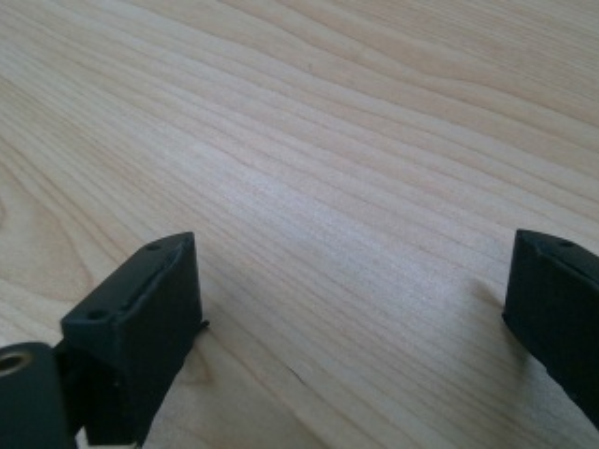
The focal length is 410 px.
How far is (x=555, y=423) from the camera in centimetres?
8.9

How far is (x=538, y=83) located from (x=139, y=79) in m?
0.143

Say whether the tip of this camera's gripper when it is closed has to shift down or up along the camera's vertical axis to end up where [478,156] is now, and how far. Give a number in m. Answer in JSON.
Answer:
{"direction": "up", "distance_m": 0.028}

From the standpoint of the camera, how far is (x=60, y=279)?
11.2 centimetres

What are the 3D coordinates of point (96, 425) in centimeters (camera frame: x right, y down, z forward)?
(-3.1, 3.0, 6.3)

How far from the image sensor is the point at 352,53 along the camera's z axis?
152 millimetres

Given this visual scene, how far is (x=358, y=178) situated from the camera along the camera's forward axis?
0.407 ft

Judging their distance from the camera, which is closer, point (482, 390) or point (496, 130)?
point (482, 390)

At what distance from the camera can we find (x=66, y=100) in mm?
145

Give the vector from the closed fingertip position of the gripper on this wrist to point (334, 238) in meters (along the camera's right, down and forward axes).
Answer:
(-0.005, -0.003, 0.003)

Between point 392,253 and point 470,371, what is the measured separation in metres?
0.035

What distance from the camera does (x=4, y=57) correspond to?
157mm

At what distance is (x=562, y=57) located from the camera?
5.81 inches

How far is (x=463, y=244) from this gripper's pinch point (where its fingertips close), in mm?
32

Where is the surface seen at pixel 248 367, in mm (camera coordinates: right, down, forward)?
(-12, 35, 99)

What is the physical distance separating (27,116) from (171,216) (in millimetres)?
68

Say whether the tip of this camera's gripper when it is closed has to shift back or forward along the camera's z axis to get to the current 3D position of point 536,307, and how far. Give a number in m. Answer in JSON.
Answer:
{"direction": "back", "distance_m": 0.036}

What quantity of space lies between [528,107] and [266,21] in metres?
0.104

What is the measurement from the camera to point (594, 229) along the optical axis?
4.42 inches

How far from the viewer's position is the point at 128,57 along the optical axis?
155mm

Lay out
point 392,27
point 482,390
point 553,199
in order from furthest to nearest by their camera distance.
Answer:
point 392,27, point 553,199, point 482,390

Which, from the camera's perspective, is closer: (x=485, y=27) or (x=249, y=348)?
(x=249, y=348)

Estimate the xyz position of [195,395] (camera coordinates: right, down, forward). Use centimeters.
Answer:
(-2.4, 4.0, 9.6)

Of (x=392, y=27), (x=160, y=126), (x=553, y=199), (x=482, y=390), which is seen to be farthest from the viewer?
(x=392, y=27)

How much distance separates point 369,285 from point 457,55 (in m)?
0.099

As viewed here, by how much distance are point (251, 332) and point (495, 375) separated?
0.060 metres

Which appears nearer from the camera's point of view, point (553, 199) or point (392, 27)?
point (553, 199)
